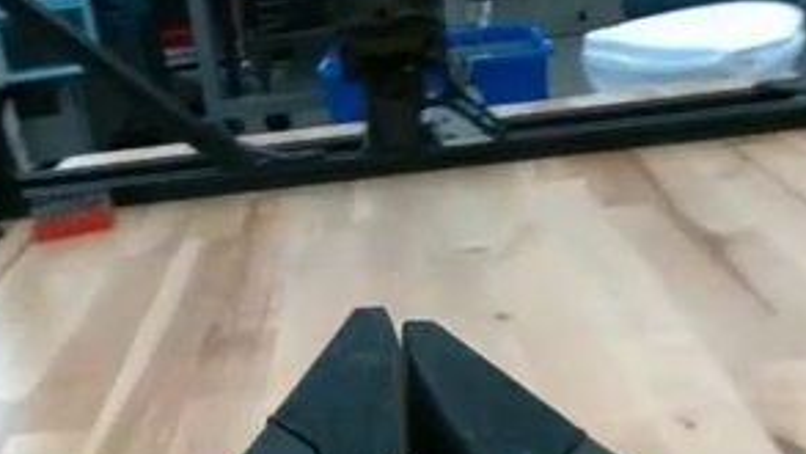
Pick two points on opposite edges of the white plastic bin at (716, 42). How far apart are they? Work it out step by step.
True size ≈ 42.8 cm
Edge pixels: (581, 58), (805, 33)
Size in pixels = √((805 - 581)² + (58 - 33)²) = 225 px
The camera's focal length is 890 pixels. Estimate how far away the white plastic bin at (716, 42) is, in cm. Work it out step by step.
Distance = focal length · true size / size in pixels = 890 · 42.8 / 225 = 169.3 cm
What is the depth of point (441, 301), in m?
0.528
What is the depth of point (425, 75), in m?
0.741
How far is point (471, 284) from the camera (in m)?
0.546
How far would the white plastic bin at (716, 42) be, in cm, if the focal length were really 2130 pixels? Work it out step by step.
Distance = focal length · true size / size in pixels = 2130 · 42.8 / 225 = 405.2 cm
